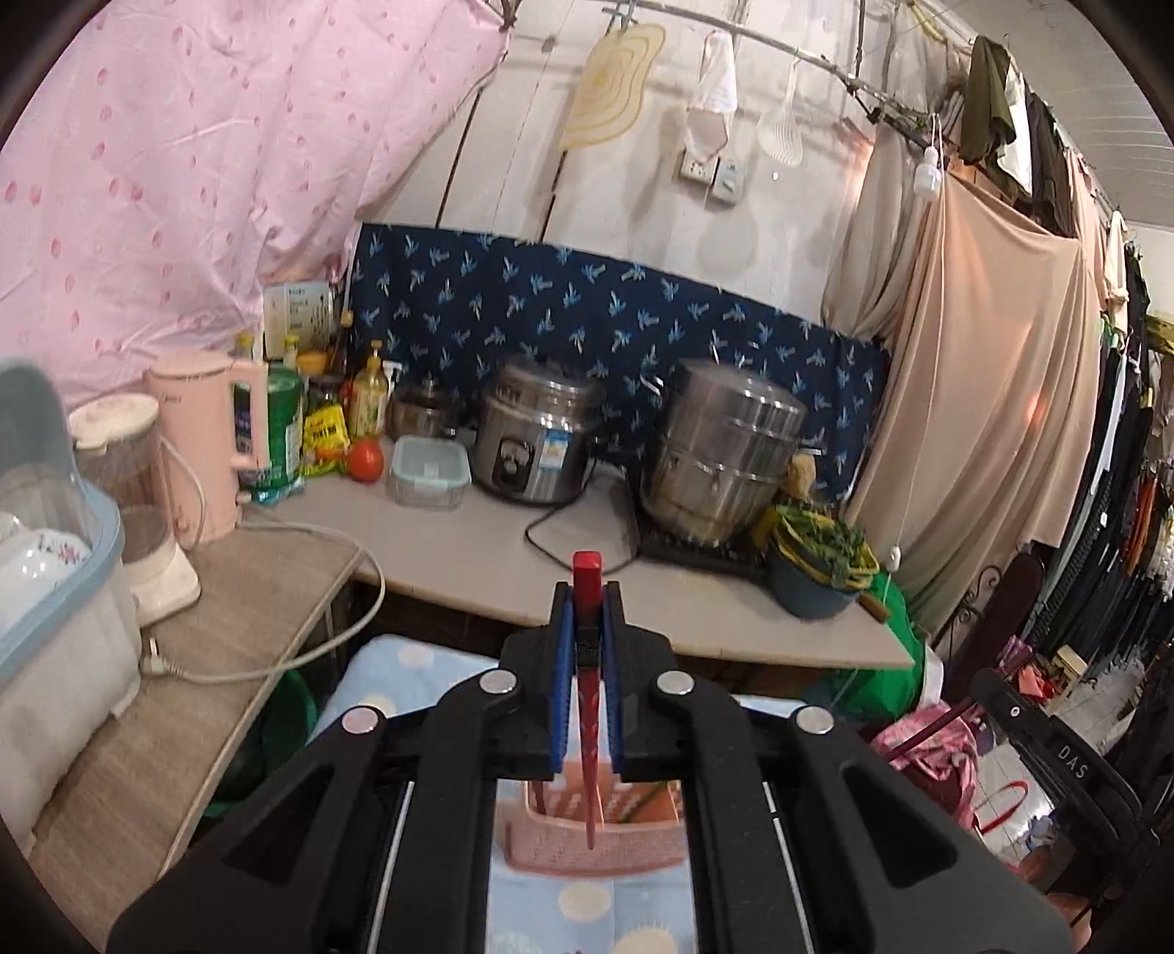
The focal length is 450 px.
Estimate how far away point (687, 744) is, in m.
0.06
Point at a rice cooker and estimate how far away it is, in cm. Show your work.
Pixel: (536, 440)
Edges: (521, 502), (550, 366)
Size in pixels = √((550 − 521)² + (502 − 366)²) = 139 px
Real size ≈ 27.0 cm
Distance from the camera = focal length × real size / size in pixels = 450 × 27.0 / 139 = 87.4 cm
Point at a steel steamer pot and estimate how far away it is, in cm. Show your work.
Pixel: (723, 459)
Edges: (687, 543), (748, 370)
Size in pixels = √((748 − 687)² + (543 − 370)²) = 183 px
Real size ≈ 34.4 cm
Distance from the camera = focal length × real size / size in pixels = 450 × 34.4 / 183 = 84.6 cm
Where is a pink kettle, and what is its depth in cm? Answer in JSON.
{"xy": [210, 440], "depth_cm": 43.7}
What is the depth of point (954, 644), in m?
1.02
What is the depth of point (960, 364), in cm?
86.4
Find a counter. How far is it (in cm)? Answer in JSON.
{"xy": [470, 543], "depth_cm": 73.7}
